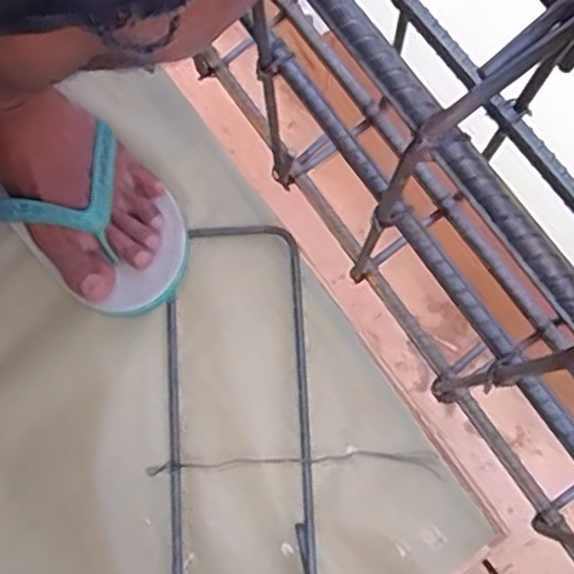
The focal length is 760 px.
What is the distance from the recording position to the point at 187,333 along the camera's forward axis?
585mm

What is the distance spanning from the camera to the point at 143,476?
0.558 meters

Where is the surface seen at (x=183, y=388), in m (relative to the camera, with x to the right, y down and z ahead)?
(-0.079, 0.077, 0.576)

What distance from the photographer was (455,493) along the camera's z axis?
1.815ft

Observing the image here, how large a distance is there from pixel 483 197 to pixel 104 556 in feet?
1.330

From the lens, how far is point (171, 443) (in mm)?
565

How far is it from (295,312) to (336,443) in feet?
0.332

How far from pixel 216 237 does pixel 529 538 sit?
1.421 ft

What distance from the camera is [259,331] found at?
58.2 centimetres

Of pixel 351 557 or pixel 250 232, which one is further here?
pixel 250 232

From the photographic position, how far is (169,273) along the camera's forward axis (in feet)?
1.828

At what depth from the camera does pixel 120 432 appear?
0.566 metres

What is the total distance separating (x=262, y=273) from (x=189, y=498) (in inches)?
6.88

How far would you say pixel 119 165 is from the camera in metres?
0.577

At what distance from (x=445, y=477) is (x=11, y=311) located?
1.153ft

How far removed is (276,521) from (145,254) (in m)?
0.215

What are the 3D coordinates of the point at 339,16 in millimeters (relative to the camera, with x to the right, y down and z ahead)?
(20, -105, 287)

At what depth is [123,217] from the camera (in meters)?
0.567

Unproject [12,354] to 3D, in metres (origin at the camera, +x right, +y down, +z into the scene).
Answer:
(-0.212, 0.052, 0.579)
